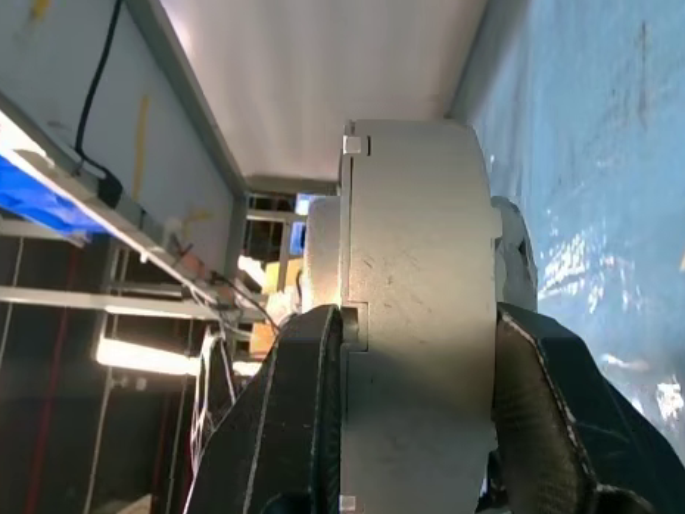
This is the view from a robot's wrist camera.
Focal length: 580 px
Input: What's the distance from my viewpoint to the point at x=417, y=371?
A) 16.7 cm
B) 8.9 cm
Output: B
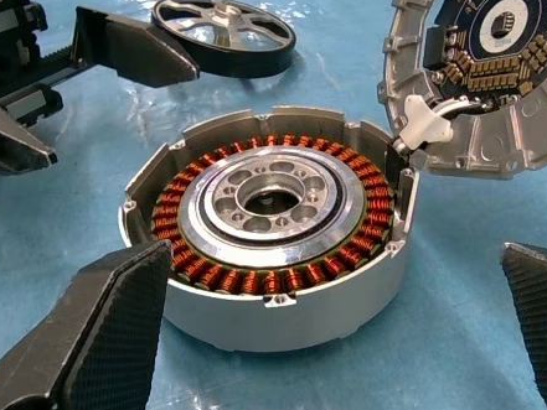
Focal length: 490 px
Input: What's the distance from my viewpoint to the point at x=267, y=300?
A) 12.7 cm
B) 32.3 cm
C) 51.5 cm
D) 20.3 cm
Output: A
